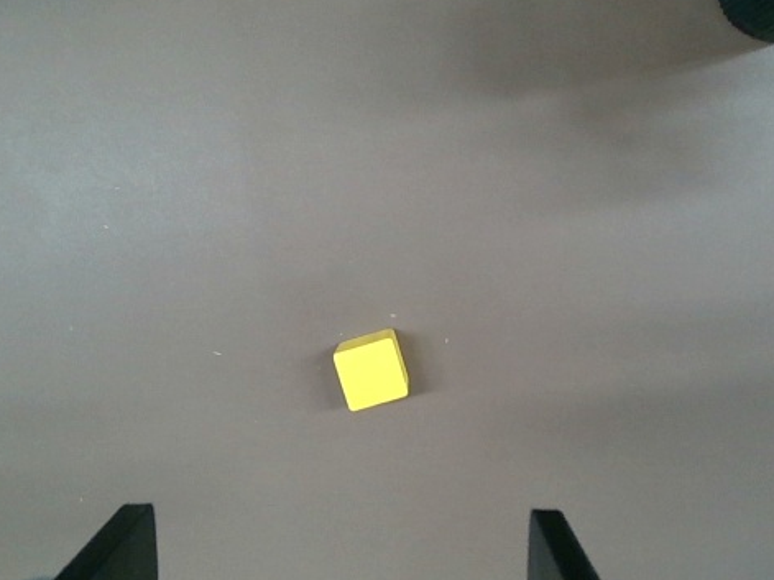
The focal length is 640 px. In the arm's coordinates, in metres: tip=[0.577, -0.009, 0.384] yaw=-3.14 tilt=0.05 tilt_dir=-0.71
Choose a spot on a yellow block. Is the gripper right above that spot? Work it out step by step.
Yellow block: at (370, 363)
Going straight down, the gripper lands at: (389, 330)
Gap right in the picture ≈ -0.015 m
Gap up in the picture ≈ -0.024 m
Picture right, in the arm's axes = (cos(yaw), sin(yaw)) = (cos(-3.14), sin(-3.14)) = (-1.000, -0.002)
Picture up, in the arm's axes = (-sin(yaw), cos(yaw)) = (0.002, -1.000)
Move = gap right · picture right + gap up · picture up = -0.015 · (-1.000, -0.002) + (-0.024) · (0.002, -1.000) = (0.015, 0.024) m
Target = tip + move = (0.577, -0.009) + (0.015, 0.024) = (0.592, 0.015) m
Length of the move = √(0.015² + 0.024²) = 0.028 m
Lined up (within 0.02 m)? 0.028 ≥ 0.02, so no
